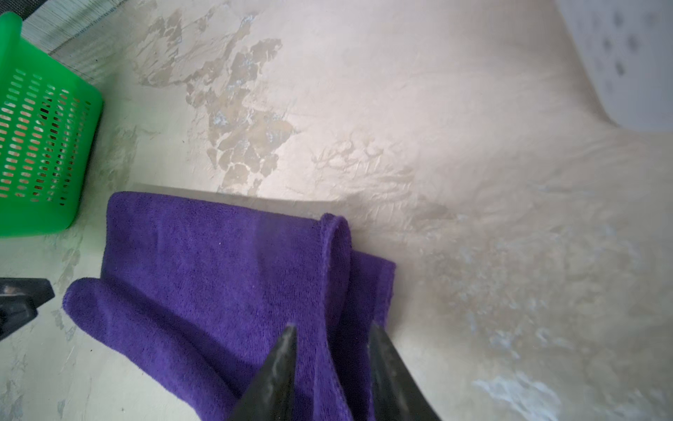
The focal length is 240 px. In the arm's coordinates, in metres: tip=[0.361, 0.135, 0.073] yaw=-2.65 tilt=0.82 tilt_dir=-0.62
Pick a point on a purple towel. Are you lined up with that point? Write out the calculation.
Purple towel: pixel (213, 272)
Spot straight below the gripper: (361, 323)
Error right in the picture ≈ -0.118 m
Error up in the picture ≈ 0.026 m
Picture right, in the arm's axes = (cos(yaw), sin(yaw)) = (cos(-2.65), sin(-2.65)) = (-0.882, -0.472)
Picture up, in the arm's axes = (-sin(yaw), cos(yaw)) = (0.472, -0.882)
Move = error right × picture right + error up × picture up = -0.118 × (-0.882, -0.472) + 0.026 × (0.472, -0.882) = (0.116, 0.033) m
New position = tip + move = (0.361, 0.135) + (0.116, 0.033) = (0.477, 0.168) m
Distance to move = √(0.116² + 0.033²) = 0.121 m
Lined up (within 0.02 m)? 0.121 ≥ 0.02, so no
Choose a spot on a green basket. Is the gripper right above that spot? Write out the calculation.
Green basket: pixel (52, 161)
Spot straight below the gripper: (361, 323)
Error right in the picture ≈ -0.375 m
Error up in the picture ≈ 0.147 m
Picture right, in the arm's axes = (cos(yaw), sin(yaw)) = (cos(-2.65), sin(-2.65)) = (-0.882, -0.472)
Picture up, in the arm's axes = (-sin(yaw), cos(yaw)) = (0.472, -0.882)
Move = error right × picture right + error up × picture up = -0.375 × (-0.882, -0.472) + 0.147 × (0.472, -0.882) = (0.400, 0.047) m
New position = tip + move = (0.361, 0.135) + (0.400, 0.047) = (0.761, 0.182) m
Distance to move = √(0.400² + 0.047²) = 0.403 m
Lined up (within 0.02 m)? 0.403 ≥ 0.02, so no
